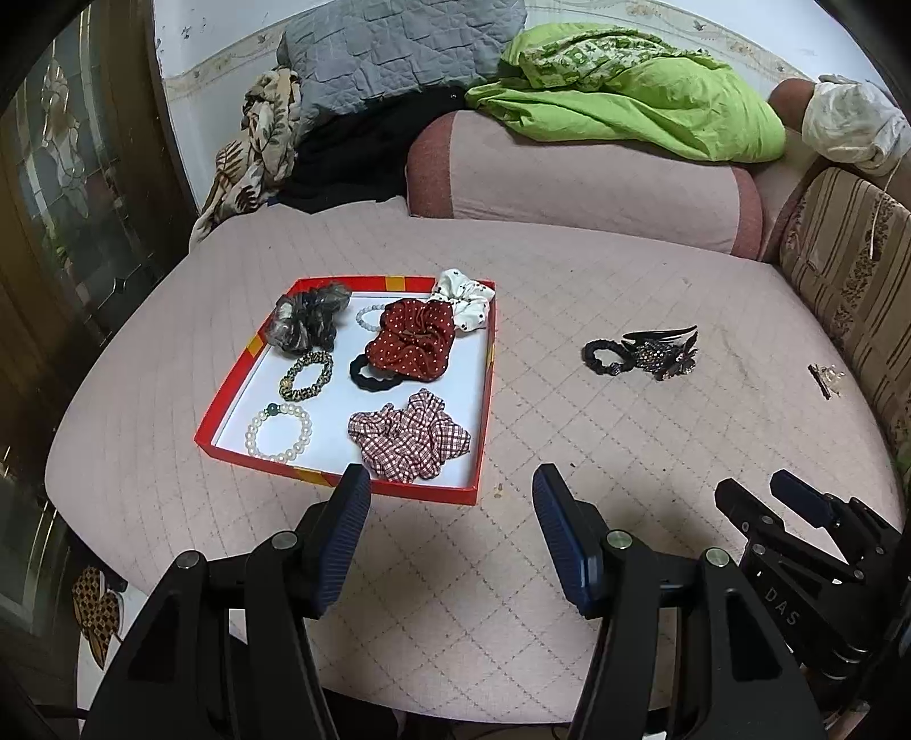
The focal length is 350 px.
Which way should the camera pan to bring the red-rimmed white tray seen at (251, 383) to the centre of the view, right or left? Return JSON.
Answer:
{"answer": "left"}
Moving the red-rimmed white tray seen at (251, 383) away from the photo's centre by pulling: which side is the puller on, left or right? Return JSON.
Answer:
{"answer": "left"}
